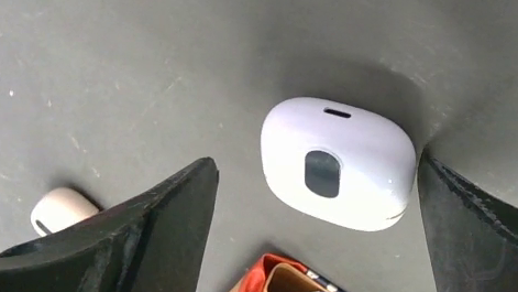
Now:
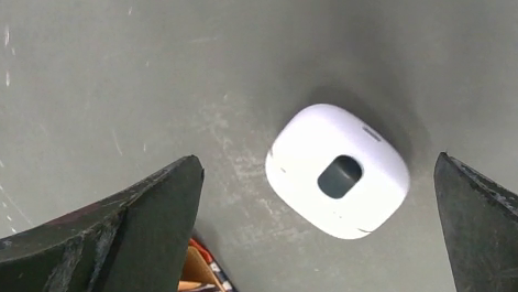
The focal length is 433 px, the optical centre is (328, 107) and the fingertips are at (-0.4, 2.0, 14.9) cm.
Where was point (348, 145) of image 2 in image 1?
[312, 139]
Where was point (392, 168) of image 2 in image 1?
[376, 144]
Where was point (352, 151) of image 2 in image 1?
[319, 144]
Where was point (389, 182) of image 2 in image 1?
[380, 162]
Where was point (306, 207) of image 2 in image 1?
[316, 211]
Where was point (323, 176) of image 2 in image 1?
[308, 178]
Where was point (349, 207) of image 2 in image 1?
[353, 201]
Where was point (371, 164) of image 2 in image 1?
[346, 150]
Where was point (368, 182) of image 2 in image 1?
[353, 171]
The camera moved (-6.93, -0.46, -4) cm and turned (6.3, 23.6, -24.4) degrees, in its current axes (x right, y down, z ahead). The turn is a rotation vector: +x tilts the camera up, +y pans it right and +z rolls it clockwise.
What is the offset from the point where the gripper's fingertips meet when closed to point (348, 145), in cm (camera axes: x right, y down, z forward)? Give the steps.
In image 1: (312, 139)
Lens distortion: small
With the camera's turn undone = (312, 139) rotated by (-6.3, -23.6, 24.4) degrees = (98, 141)
Disparity in x = 98 − 348 = -250 px
Pixels from centre = 98 − 328 = -230 px
Depth = (focal length × move right − pixels from centre × move ahead) ÷ disparity = (433 × (-6.93) − (-230) × (-4)) ÷ (-250) = (-3000.69 − 920) ÷ (-250) = -3920.69 ÷ (-250) = 15.7 cm
Right of the camera = (x − centre x) × depth ÷ focal length = (348 − 328) × 15.7 ÷ 433 = 0.7 cm
Down from the camera = (y − centre y) × depth ÷ focal length = (145 − 107) × 15.7 ÷ 433 = 1.4 cm
From the fingertips = (right, down, depth) − fingertips = (0.7, 1.4, 15.7) − (-0.4, 2.0, 14.9) = (1.1, -0.6, 0.8) cm
If I closed now, would that point be between the fingertips? maybe
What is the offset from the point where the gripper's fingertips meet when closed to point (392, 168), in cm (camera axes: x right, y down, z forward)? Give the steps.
In image 1: (376, 144)
Lens distortion: small
With the camera's turn undone = (376, 144) rotated by (-6.3, -23.6, 24.4) degrees = (166, 173)
Disparity in x = 166 − 392 = -226 px
Pixels from centre = 166 − 328 = -162 px
Depth = (focal length × move right − pixels from centre × move ahead) ÷ disparity = (433 × (-6.93) − (-162) × (-4)) ÷ (-226) = (-3000.69 − 648) ÷ (-226) = -3648.69 ÷ (-226) = 16.1 cm
Right of the camera = (x − centre x) × depth ÷ focal length = (392 − 328) × 16.1 ÷ 433 = 2.4 cm
Down from the camera = (y − centre y) × depth ÷ focal length = (168 − 107) × 16.1 ÷ 433 = 2.3 cm
From the fingertips = (right, down, depth) − fingertips = (2.4, 2.3, 16.1) − (-0.4, 2.0, 14.9) = (2.8, 0.3, 1.2) cm
If I closed now, would that point be between the fingertips? maybe
